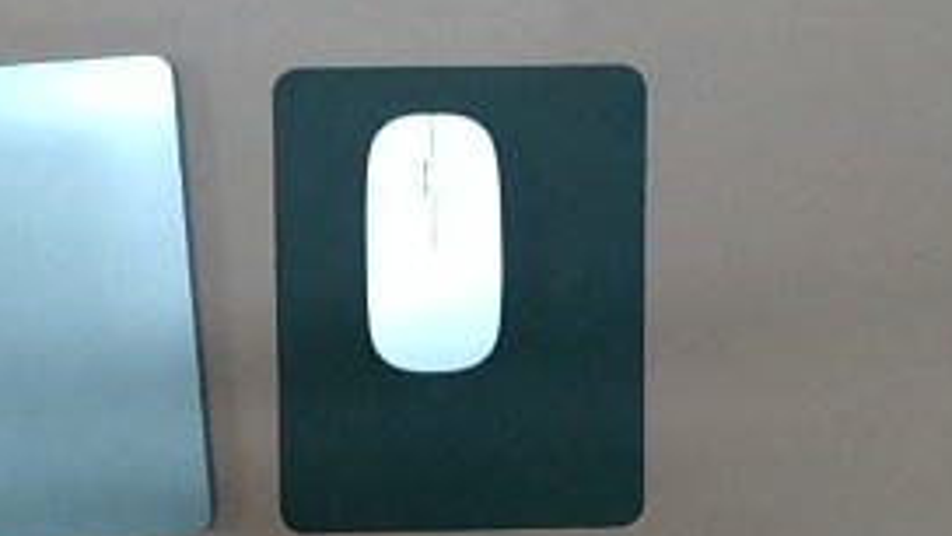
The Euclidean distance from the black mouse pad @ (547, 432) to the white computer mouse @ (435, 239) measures 10.1 centimeters.
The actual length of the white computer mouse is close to 11.5 centimeters.
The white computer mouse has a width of 5.9 centimeters.
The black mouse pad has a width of 16.2 centimeters.
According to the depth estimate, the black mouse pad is 60.8 centimeters from the camera.
